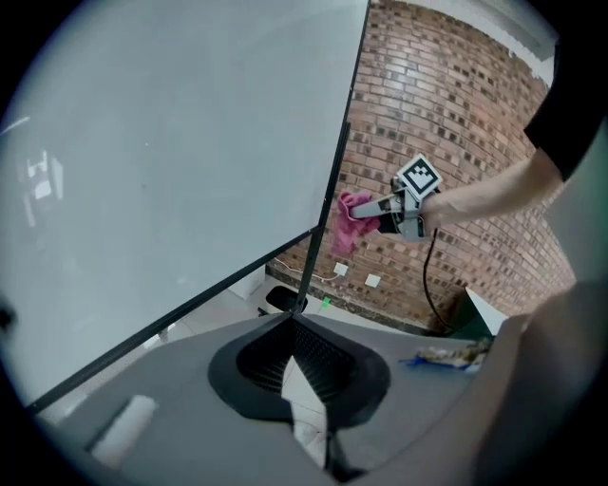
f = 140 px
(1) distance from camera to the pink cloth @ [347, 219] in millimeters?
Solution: Roughly 316 millimeters from the viewpoint.
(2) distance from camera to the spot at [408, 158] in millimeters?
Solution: Roughly 610 millimeters from the viewpoint.
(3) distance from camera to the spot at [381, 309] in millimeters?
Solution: Roughly 1085 millimeters from the viewpoint.
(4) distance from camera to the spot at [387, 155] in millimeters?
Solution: Roughly 647 millimeters from the viewpoint.
